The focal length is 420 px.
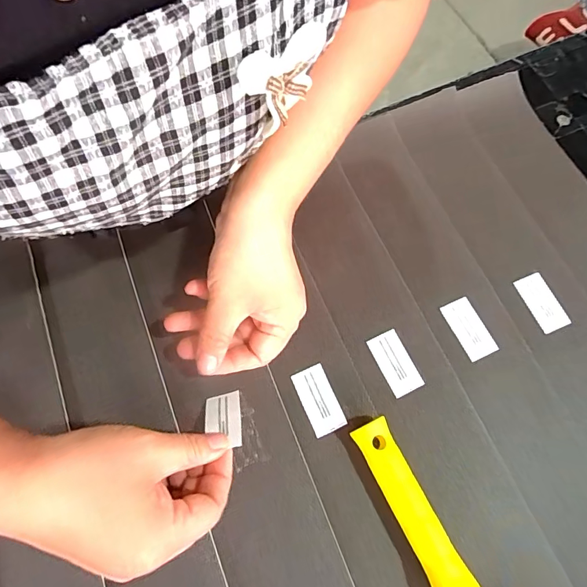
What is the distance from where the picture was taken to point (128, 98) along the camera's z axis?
166 millimetres

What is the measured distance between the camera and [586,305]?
0.360m

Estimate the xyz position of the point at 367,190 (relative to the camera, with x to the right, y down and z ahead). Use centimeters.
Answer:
(6.9, -9.6, 39.2)

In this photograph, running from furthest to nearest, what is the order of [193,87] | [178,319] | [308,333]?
[308,333] → [178,319] → [193,87]

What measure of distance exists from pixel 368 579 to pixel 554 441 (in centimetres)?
17.4

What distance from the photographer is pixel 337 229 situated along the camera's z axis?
37.5cm

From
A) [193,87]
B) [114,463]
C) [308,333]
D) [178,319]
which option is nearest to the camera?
[193,87]

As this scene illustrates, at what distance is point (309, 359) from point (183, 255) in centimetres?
14.0

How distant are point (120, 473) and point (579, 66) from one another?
59.0 centimetres

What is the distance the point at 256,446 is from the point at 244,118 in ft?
0.735

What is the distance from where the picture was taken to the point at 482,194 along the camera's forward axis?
40.2cm

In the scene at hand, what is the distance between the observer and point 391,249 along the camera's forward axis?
37.1 cm

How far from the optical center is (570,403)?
33.0 cm

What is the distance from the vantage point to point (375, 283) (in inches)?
14.22

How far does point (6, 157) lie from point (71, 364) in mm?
213

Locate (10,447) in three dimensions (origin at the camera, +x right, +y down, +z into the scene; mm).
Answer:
(-138, 75, 204)

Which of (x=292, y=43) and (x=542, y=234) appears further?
(x=542, y=234)

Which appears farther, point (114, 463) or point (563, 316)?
point (563, 316)

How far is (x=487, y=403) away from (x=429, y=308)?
87 millimetres

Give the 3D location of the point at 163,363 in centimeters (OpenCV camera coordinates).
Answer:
(-10.2, 5.5, 32.8)

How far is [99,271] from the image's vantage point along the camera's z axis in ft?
1.152

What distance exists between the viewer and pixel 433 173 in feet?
1.323

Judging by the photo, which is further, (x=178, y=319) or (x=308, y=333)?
(x=308, y=333)
